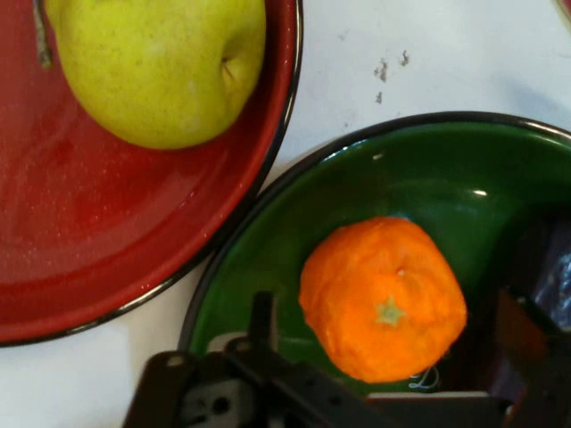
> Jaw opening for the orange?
I'd estimate 5.7 centimeters.
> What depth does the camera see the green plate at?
I'd estimate 22.9 centimeters.
